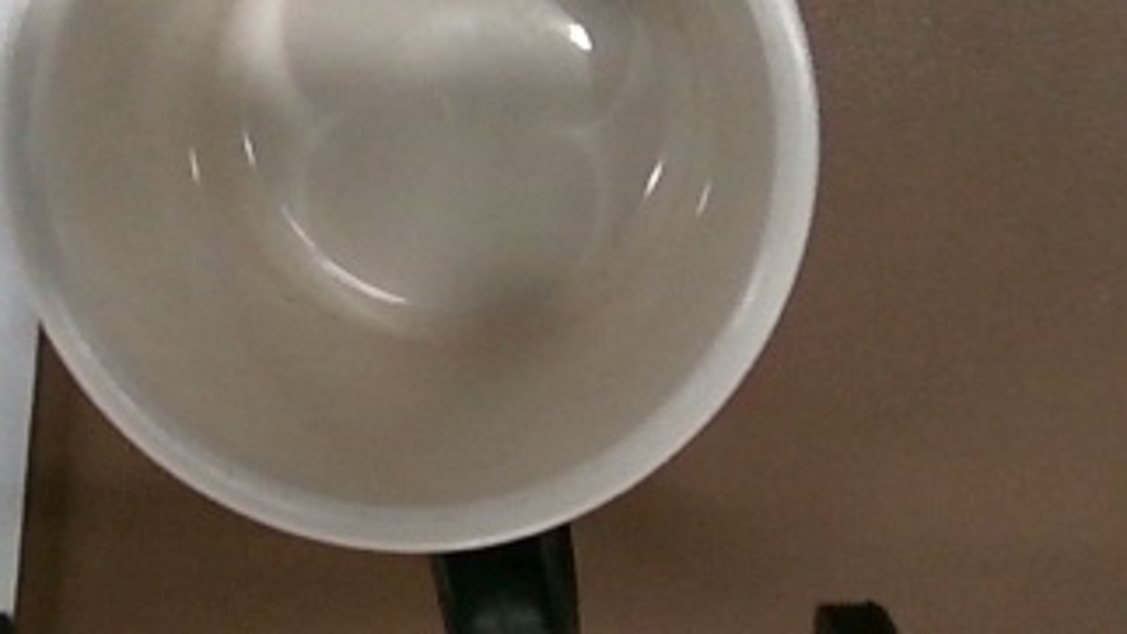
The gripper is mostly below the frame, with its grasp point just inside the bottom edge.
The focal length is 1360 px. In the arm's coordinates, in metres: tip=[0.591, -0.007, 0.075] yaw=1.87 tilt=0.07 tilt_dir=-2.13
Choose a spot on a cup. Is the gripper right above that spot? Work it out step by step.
Cup: pixel (411, 127)
Going straight down, the gripper lands at: (445, 525)
Error right in the image ≈ -0.009 m
Error up in the image ≈ 0.056 m
Image right, in the arm's axes = (cos(yaw), sin(yaw)) = (cos(1.87), sin(1.87)) = (-0.295, 0.956)
Image up, in the arm's axes = (-sin(yaw), cos(yaw)) = (-0.956, -0.295)
Move = error right × image right + error up × image up = -0.009 × (-0.295, 0.956) + 0.056 × (-0.956, -0.295) = (-0.051, -0.025) m
Goal = tip + move = (0.591, -0.007) + (-0.051, -0.025) = (0.540, -0.032) m
Distance to move = √((-0.051)² + (-0.025)²) = 0.057 m
Lined up (within 0.02 m)? 0.057 ≥ 0.02, so no
